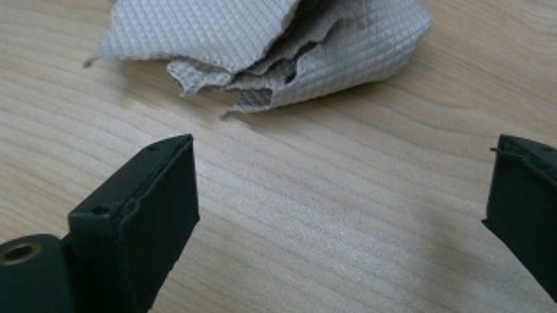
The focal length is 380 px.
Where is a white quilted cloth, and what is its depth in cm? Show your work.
Position in the image: (271, 2)
Endpoints: (111, 15), (427, 15)
Apparent span = 427 − 111 = 316 px
True span ≈ 11.4 cm
Distance = focal length × true span / apparent span = 380 × 11.4 / 316 = 13.7 cm
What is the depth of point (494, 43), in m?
0.149
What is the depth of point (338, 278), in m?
0.110
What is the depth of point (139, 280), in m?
0.065
